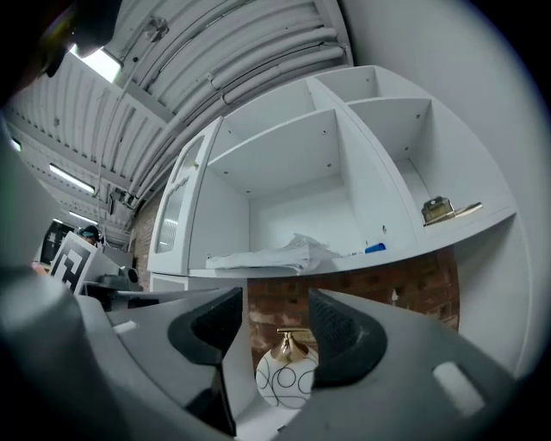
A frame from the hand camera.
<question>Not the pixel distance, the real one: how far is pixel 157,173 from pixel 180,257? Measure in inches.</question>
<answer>The Euclidean distance from pixel 157,173 to pixel 180,257 measures 78.9 inches.</answer>
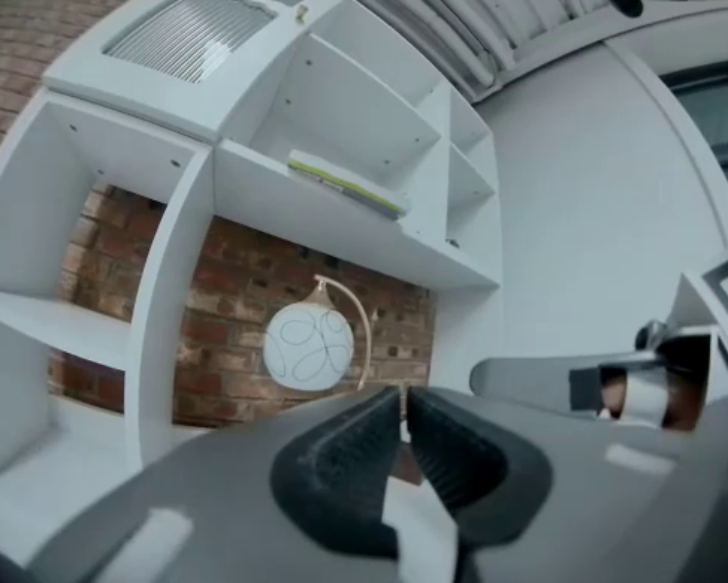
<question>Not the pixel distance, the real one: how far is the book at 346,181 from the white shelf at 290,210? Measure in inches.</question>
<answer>The Euclidean distance from the book at 346,181 to the white shelf at 290,210 measures 5.0 inches.</answer>
